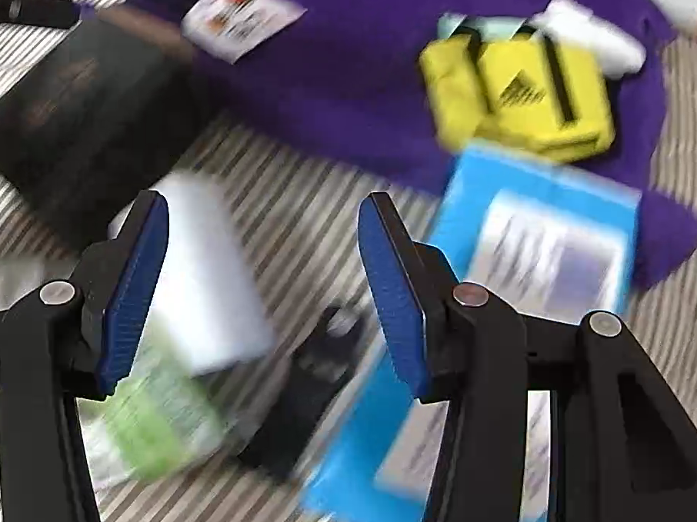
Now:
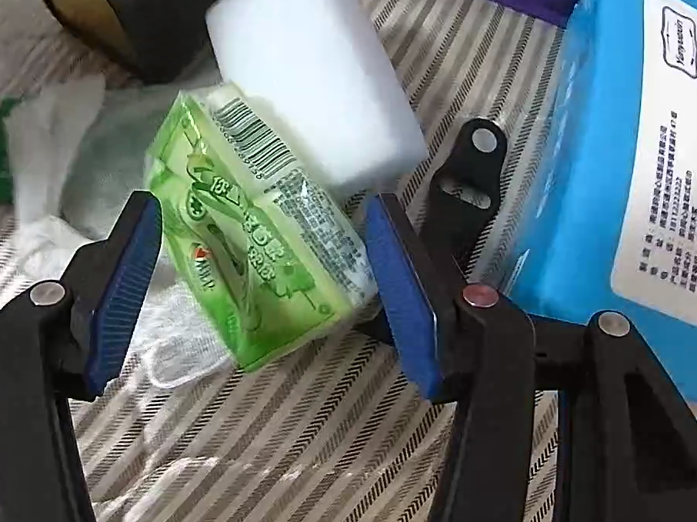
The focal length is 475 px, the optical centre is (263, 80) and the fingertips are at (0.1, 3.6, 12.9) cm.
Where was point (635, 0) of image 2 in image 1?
[475, 219]
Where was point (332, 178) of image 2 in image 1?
[190, 365]
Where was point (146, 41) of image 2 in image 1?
[68, 236]
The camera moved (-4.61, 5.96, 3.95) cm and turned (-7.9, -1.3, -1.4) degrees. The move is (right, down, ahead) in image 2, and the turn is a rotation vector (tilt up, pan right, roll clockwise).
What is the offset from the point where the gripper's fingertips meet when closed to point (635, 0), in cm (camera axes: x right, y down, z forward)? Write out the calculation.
In image 1: (475, 219)
Lens distortion: too large to triangulate
Depth ≈ 12.6 cm
Right of the camera ≈ 13.0 cm
Down from the camera ≈ -2.8 cm
Offset = (right, down, depth) - fingertips = (13.0, -2.8, 12.6) - (0.1, 3.6, 12.9) = (12.9, -6.4, -0.3) cm
Between the fingers? no
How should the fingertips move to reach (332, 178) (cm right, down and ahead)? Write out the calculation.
In image 1: (190, 365)
Lens distortion: too large to triangulate
Depth ≈ 13.2 cm
Right of the camera = (x - centre x) · depth / focal length = (332 - 263) · 13.2 / 475 = 1.9 cm
Down from the camera = (y - centre y) · depth / focal length = (178 - 80) · 13.2 / 475 = 2.7 cm
Offset = (right, down, depth) - fingertips = (1.9, 2.7, 13.2) - (0.1, 3.6, 12.9) = (1.8, -0.9, 0.3) cm
Between the fingers? yes
